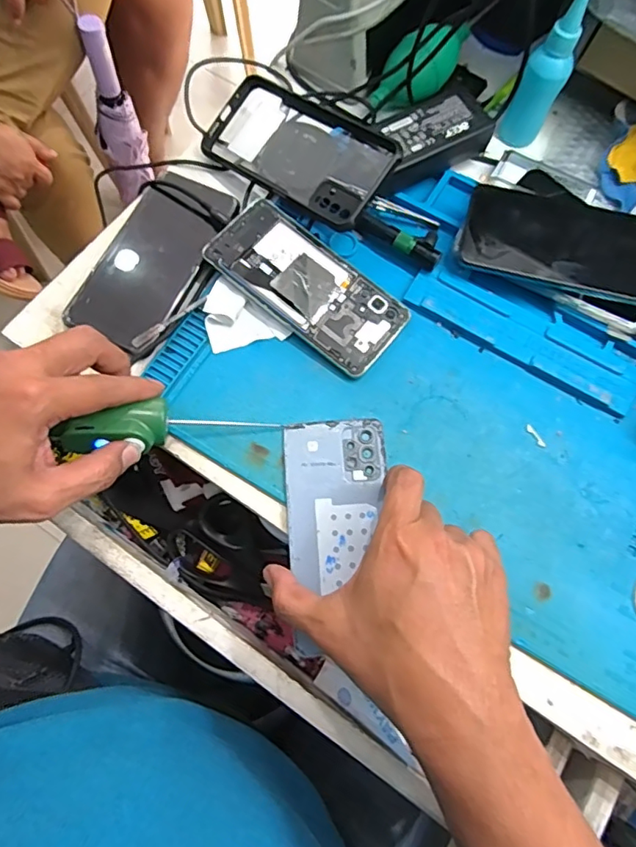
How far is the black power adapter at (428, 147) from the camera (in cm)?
43.8
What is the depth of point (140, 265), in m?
0.411
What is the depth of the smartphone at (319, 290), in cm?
41.0
